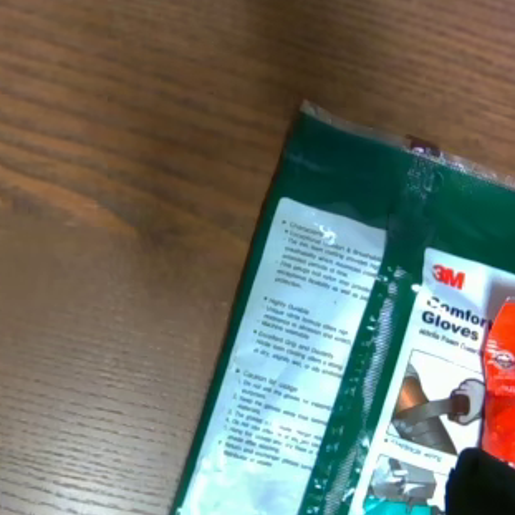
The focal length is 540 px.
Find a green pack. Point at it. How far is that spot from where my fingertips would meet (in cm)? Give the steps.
Where the fingertips would meet: pixel (207, 476), depth: about 9.5 cm
Green pack: pixel (403, 239), depth: about 24.5 cm
Ahead = object depth - fingertip depth = 24.5 - 9.5 = 15.0 cm
Right of the fingertips: about 8.8 cm
Down from the fingertips: about -5.5 cm
Total distance = sqrt(ahead^2 + right^2 + down^2) = sqrt(15.0^2 + 8.8^2 + (-5.5)^2) = 18.2 cm
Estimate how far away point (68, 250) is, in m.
0.245
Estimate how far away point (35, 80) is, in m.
0.246
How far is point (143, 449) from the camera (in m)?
0.244
